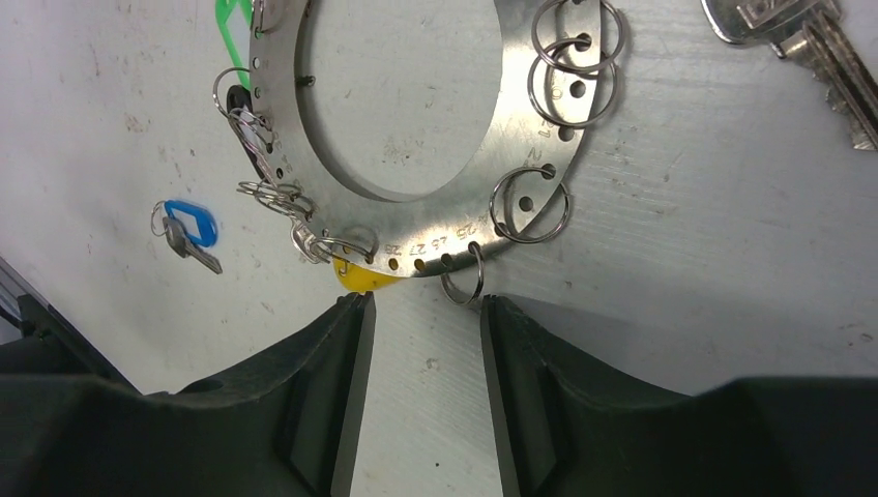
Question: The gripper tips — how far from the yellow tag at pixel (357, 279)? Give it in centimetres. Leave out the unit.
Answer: 4.1

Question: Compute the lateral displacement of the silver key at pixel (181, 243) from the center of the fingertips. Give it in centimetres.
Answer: 14.6 to the left

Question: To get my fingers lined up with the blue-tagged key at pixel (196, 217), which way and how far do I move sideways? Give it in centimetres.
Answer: 12.7 to the left

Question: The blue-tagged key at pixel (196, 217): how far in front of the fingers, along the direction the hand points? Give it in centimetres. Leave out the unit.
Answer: 8.6

